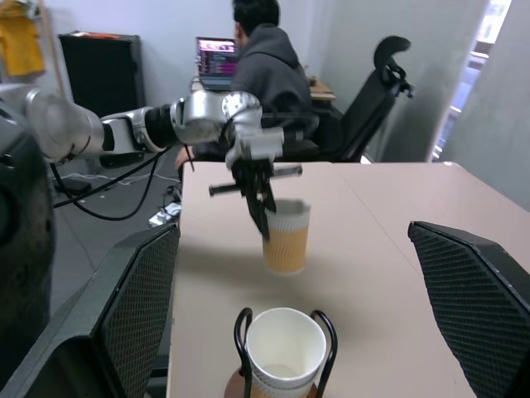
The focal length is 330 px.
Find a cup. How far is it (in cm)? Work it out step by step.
Location: (286, 240)
Edge pixels: (282, 274), (289, 199)
Apparent size = √((289 − 282)² + (274 − 199)²) = 75 px
Physical size ≈ 10.4 cm
Depth = focal length × physical size ÷ apparent size = 330 × 10.4 ÷ 75 = 45.8 cm
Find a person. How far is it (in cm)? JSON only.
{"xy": [266, 71], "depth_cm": 122.1}
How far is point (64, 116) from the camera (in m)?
0.36
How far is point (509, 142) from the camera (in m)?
0.92
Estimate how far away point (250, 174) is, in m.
0.41
